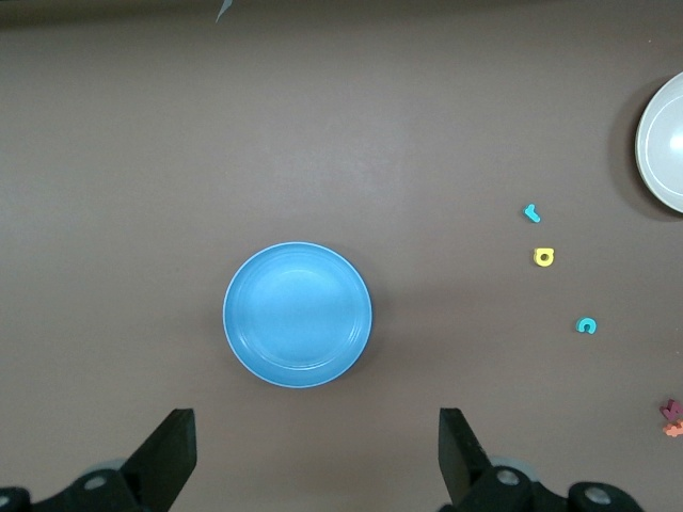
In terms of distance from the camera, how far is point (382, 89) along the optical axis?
0.550 meters

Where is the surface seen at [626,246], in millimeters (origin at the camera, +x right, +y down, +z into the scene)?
(394, -19, 572)

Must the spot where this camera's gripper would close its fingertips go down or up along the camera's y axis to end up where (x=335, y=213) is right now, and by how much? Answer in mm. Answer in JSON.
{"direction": "up", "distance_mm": 126}

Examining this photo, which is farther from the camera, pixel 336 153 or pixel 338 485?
pixel 338 485

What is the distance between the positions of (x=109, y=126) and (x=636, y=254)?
0.744 metres

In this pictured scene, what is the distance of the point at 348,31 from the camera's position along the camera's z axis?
0.543 metres

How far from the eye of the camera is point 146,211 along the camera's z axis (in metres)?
0.560

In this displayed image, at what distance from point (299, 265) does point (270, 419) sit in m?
0.227

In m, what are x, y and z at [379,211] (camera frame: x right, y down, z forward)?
(0.047, -0.067, 0.564)

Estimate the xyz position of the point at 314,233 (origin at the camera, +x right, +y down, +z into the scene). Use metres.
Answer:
(-0.042, -0.038, 0.566)

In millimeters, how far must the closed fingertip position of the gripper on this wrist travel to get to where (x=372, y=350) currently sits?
425

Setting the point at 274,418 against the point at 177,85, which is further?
the point at 274,418

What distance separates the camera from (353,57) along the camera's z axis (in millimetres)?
546

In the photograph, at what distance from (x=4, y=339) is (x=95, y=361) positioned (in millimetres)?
128

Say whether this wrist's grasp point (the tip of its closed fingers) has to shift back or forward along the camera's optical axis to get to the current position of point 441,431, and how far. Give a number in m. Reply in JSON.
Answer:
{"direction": "back", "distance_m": 0.019}

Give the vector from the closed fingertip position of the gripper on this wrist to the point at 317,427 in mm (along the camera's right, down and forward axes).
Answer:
(-29, 176, 425)

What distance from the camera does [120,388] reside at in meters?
0.581

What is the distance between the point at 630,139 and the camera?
22.01 inches

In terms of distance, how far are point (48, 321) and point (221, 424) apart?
0.280m

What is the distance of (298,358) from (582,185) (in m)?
0.459

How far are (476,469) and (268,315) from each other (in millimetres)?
480

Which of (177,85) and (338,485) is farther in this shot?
(338,485)

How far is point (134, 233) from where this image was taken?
1.846 feet

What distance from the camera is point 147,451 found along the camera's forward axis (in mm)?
118

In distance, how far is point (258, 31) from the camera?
542mm
